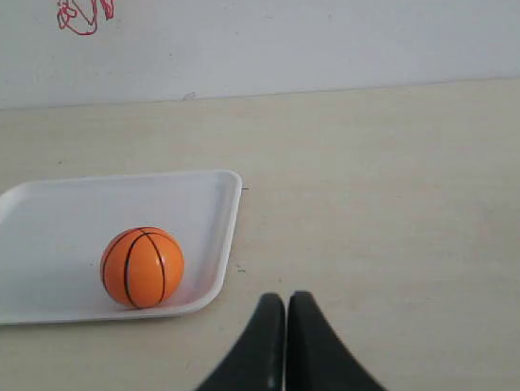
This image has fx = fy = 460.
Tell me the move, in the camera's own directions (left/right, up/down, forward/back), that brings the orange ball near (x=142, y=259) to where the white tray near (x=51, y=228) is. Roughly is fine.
left 131 mm, up 14 mm, forward 136 mm
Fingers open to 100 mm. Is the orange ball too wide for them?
no
